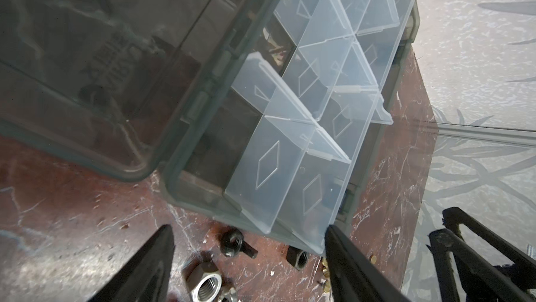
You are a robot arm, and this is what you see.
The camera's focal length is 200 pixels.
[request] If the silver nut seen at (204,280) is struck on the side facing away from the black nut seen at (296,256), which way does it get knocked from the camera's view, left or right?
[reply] Right
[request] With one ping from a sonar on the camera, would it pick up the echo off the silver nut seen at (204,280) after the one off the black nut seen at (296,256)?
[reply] No
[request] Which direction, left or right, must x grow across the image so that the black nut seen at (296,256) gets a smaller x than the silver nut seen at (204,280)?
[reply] Left
